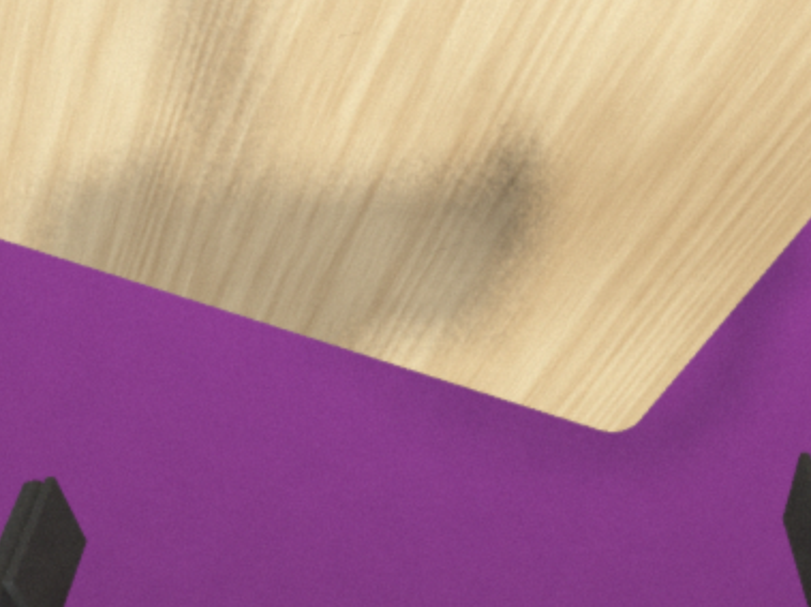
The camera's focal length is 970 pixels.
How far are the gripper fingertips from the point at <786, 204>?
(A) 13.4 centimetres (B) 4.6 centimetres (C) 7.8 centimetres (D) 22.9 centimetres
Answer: (D) 22.9 centimetres
